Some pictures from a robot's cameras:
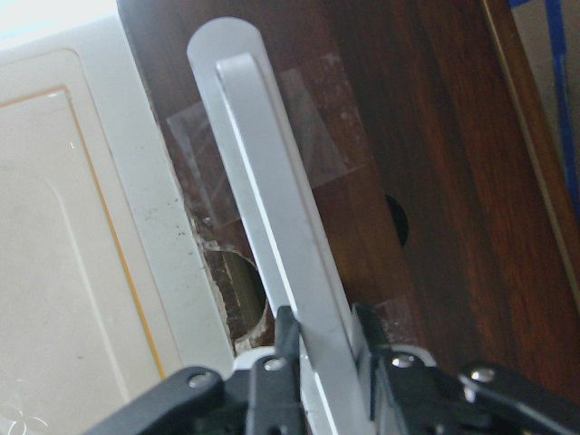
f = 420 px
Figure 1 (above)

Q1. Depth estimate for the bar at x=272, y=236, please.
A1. 14.3 cm

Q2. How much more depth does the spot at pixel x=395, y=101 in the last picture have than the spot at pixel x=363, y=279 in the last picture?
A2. 5.2 cm

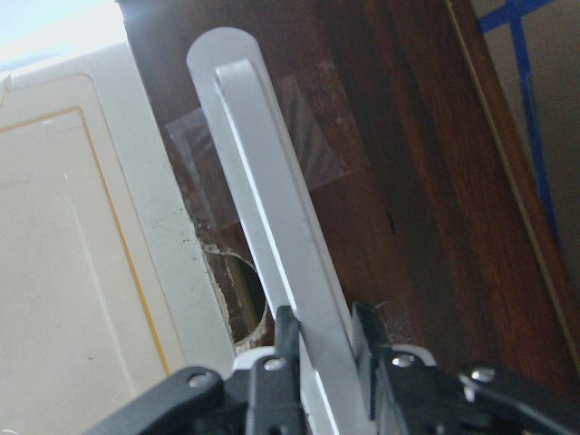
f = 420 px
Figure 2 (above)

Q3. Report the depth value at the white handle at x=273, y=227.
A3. 14.5 cm

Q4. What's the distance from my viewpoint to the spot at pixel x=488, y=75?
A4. 26.3 cm

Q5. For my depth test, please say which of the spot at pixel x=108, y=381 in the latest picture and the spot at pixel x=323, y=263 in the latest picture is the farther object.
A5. The spot at pixel x=108, y=381 in the latest picture

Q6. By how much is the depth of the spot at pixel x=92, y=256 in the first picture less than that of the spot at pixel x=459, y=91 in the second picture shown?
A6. 3.4 cm

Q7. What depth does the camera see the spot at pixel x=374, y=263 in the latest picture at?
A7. 25.2 cm

